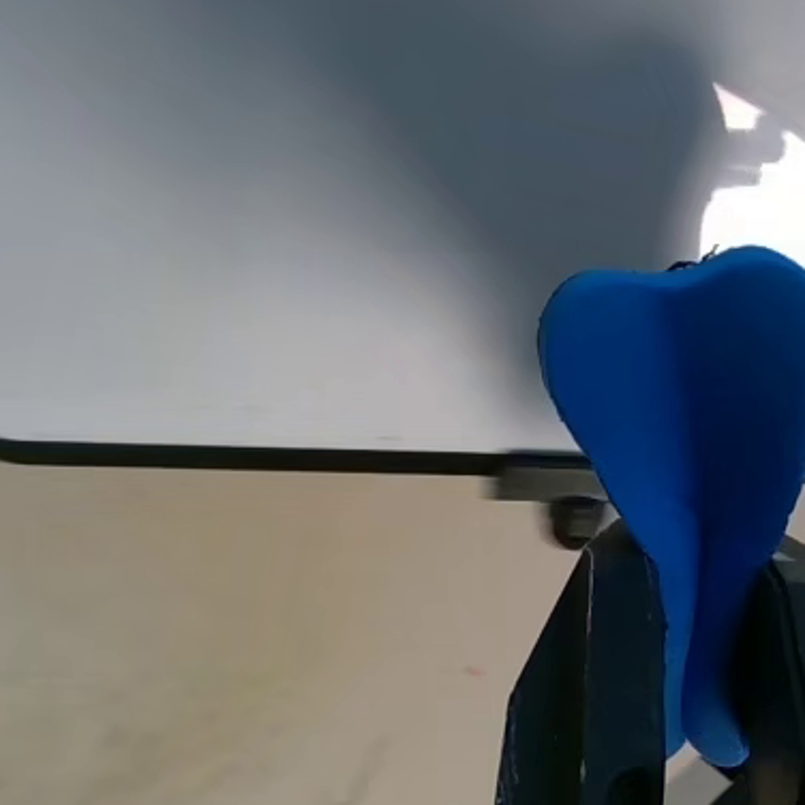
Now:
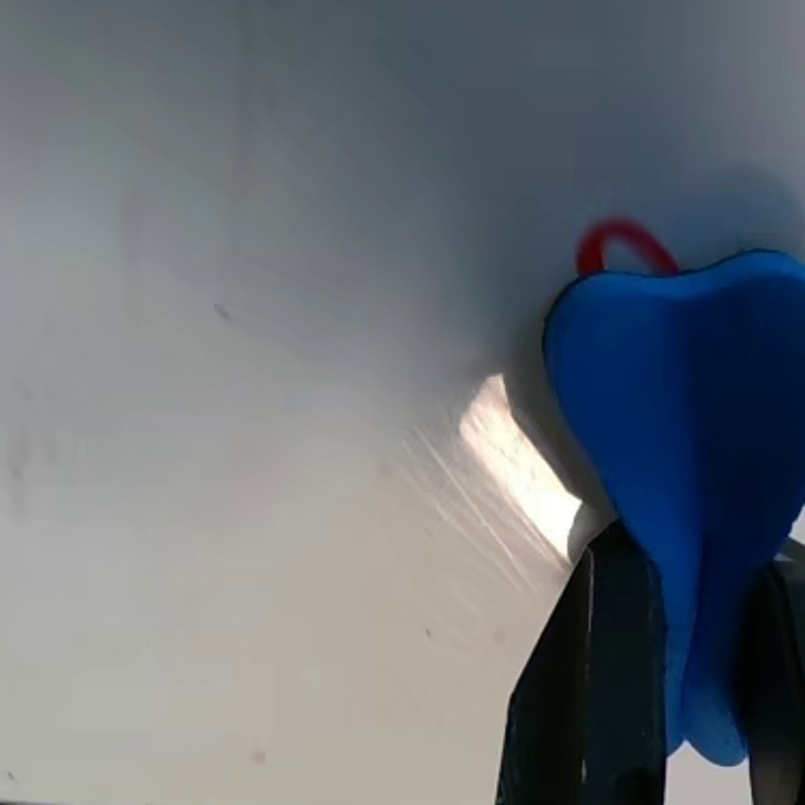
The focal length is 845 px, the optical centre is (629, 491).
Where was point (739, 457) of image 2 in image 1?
moved
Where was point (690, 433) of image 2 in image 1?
moved
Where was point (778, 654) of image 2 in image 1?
on the gripper
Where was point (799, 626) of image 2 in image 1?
on the gripper
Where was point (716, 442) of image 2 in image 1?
moved
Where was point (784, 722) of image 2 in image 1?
on the gripper
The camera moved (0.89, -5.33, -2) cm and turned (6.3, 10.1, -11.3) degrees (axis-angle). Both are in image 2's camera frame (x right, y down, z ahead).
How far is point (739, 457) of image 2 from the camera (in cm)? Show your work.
Same point in image 1: it moved, so can't triangulate
Estimated depth ~ 10.5 cm
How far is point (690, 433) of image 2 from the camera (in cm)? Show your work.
Same point in image 1: it moved, so can't triangulate
Estimated depth ~ 10.4 cm
